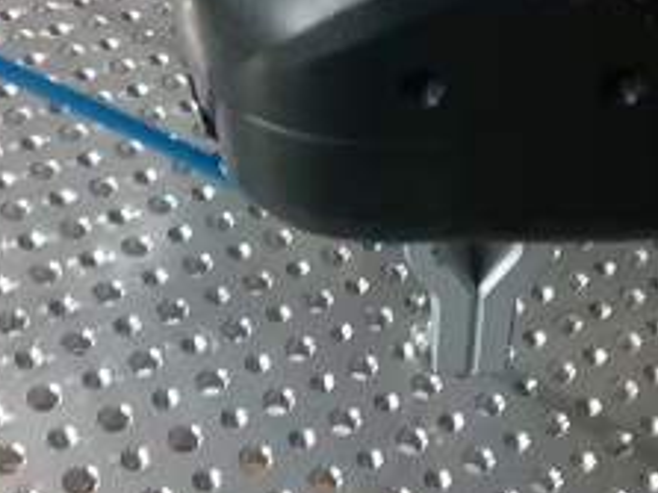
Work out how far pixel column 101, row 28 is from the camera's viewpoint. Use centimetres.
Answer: 36.3 cm
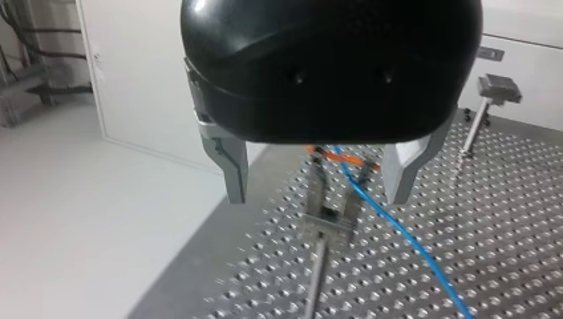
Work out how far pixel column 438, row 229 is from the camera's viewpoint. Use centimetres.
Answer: 42.6 cm
